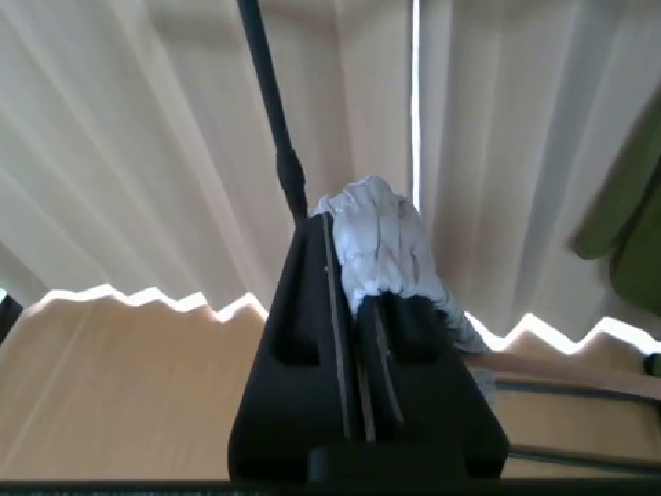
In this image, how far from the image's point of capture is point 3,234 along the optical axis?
4.346 ft

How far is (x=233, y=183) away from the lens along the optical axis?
0.96m

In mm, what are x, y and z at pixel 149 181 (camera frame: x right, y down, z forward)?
(-413, -153, 1017)

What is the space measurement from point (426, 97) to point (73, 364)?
1.40 metres

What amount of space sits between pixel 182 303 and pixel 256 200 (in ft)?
2.13

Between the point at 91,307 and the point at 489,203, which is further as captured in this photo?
the point at 91,307

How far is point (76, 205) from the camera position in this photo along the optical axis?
1137 mm

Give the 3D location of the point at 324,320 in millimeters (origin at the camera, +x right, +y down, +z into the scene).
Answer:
(-1, 15, 94)

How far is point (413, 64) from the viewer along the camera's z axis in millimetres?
690

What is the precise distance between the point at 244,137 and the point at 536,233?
0.62m

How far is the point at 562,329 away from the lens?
1.22m

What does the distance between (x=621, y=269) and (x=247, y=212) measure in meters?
0.74

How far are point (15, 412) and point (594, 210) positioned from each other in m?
1.71

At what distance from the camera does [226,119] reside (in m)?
0.83

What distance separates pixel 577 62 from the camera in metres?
0.67

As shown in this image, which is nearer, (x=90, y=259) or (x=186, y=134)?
(x=186, y=134)

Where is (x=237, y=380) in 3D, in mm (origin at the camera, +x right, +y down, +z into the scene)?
(-273, 392, 1323)

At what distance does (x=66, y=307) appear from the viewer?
5.242ft

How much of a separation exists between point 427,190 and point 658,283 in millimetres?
401

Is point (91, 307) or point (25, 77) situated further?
point (91, 307)

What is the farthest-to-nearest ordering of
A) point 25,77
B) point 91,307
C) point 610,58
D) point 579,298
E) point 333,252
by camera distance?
point 91,307, point 579,298, point 25,77, point 610,58, point 333,252

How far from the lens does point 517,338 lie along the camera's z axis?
49.22 inches

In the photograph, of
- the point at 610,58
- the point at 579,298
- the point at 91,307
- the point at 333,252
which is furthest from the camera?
the point at 91,307
